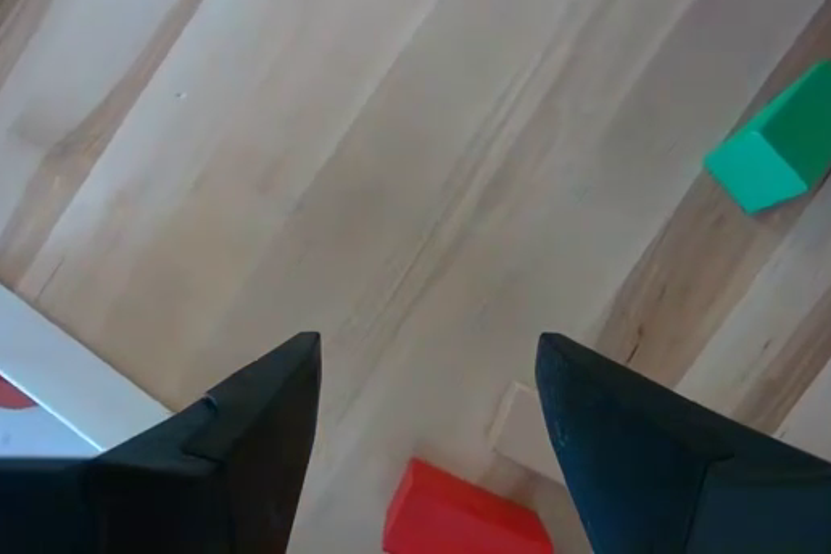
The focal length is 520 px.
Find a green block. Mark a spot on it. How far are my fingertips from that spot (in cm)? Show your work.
Where the fingertips would meet: at (438, 360), depth: about 11.0 cm
Green block: at (775, 160), depth: about 19.6 cm
Ahead = object depth - fingertip depth = 19.6 - 11.0 = 8.6 cm
Right of the fingertips: about 13.6 cm
Down from the fingertips: about -6.0 cm
Distance = sqrt(ahead^2 + right^2 + down^2) = sqrt(8.6^2 + 13.6^2 + (-6.0)^2) = 17.2 cm
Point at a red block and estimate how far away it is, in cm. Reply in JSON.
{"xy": [448, 519], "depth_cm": 20.2}
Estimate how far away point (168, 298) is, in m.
0.234
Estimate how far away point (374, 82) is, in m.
0.227
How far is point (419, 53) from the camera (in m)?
0.226
